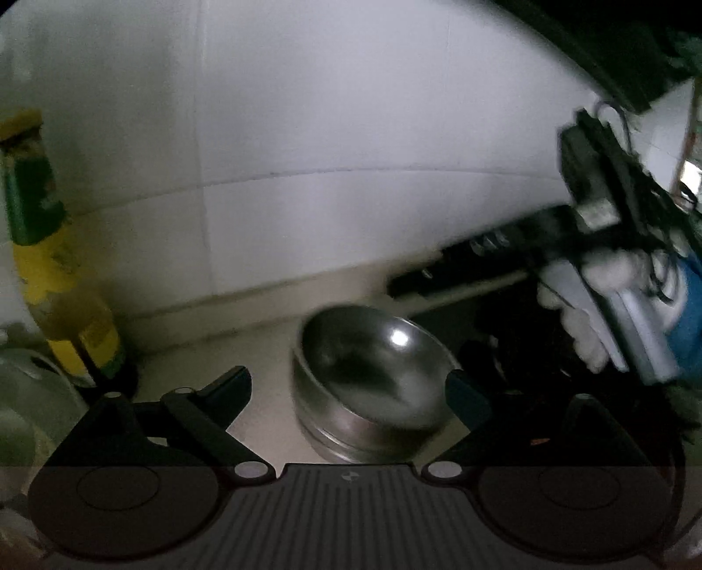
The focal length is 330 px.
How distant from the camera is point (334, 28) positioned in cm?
19.2

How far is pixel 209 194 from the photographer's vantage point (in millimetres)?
232

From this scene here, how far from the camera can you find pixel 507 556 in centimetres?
3.5

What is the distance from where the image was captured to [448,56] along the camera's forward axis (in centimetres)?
24.9

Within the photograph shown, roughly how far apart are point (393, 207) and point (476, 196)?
13.4 centimetres

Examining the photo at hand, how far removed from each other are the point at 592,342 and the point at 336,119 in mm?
258

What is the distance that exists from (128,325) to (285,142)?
0.21 m

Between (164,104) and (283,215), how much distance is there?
14.0 cm

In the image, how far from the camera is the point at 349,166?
0.28 meters

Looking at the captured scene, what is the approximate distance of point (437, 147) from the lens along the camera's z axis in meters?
0.31

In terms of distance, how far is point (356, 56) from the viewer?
0.22 meters

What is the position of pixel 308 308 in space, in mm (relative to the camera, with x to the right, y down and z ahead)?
(-45, 12, 346)

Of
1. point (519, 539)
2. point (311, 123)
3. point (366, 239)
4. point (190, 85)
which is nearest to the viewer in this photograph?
point (519, 539)

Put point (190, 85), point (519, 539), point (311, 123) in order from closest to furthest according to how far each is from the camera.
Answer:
1. point (519, 539)
2. point (190, 85)
3. point (311, 123)

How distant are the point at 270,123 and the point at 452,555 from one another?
26.5cm

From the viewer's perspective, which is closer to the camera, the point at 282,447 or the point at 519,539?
the point at 519,539

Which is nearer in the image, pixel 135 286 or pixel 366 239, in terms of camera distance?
pixel 135 286

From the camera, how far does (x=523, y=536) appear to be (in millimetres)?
38

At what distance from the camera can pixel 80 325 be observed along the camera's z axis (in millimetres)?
170

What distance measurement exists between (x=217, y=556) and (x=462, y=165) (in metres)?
0.39

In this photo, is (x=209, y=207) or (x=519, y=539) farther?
(x=209, y=207)

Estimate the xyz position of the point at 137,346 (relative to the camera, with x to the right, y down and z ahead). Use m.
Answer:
(-0.201, 0.047, 0.260)

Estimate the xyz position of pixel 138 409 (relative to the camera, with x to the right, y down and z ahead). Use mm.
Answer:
(-62, 33, 77)
